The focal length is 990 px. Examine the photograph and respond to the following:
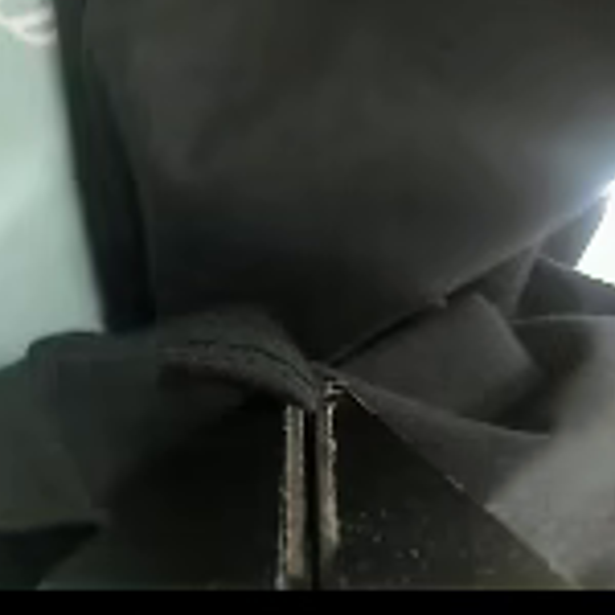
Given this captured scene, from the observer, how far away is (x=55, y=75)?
0.597 ft

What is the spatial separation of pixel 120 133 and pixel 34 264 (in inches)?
1.28

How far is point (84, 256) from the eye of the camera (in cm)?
20.9

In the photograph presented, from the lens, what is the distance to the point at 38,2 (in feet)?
0.56

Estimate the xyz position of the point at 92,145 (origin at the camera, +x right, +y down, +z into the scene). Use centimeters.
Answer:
(-4.3, -3.2, 19.5)

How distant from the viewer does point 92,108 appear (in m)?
0.19

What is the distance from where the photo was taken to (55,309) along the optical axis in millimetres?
209

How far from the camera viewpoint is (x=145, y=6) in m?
0.18

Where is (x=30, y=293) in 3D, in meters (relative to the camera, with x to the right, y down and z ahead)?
(-0.056, -0.003, 0.202)

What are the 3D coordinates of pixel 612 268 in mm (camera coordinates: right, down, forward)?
(166, -21, 531)

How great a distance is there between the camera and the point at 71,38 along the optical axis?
0.18 metres

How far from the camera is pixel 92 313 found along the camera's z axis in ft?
0.72

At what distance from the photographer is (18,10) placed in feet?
0.56
